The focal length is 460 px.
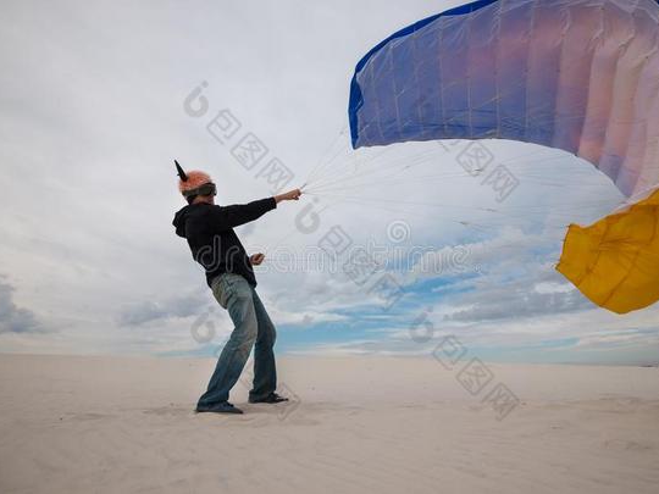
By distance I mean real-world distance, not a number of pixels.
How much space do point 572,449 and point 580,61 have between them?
4895 millimetres

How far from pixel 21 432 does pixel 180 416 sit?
1284 millimetres

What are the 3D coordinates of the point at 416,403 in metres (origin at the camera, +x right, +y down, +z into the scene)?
(1.07, 1.91, 5.65)

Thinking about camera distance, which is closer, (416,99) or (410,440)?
(410,440)

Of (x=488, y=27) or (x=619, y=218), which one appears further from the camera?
(x=488, y=27)

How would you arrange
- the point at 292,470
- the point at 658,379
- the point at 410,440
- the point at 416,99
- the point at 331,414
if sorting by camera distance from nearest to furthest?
1. the point at 292,470
2. the point at 410,440
3. the point at 331,414
4. the point at 416,99
5. the point at 658,379

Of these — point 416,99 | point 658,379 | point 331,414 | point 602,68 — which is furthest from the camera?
point 658,379

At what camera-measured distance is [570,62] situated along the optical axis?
5.95 metres

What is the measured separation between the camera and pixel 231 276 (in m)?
5.23

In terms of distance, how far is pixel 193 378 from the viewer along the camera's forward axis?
10.4 metres

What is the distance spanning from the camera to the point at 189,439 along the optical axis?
3607mm

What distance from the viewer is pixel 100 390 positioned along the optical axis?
7.45 m

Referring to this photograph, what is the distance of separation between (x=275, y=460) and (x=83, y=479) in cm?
112

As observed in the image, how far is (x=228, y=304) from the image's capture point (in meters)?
5.20

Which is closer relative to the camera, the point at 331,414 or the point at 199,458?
the point at 199,458

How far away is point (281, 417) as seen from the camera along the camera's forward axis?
4552mm

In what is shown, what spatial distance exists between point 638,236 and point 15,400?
298 inches

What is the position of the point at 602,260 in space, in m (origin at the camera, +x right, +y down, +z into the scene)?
(3.08, 0.15, 5.14)

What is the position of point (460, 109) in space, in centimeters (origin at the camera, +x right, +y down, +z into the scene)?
(192, -202, 673)

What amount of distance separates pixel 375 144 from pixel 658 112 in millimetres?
3745

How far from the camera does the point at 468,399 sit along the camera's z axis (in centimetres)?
595

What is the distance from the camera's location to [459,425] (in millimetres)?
4147

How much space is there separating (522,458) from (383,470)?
97cm
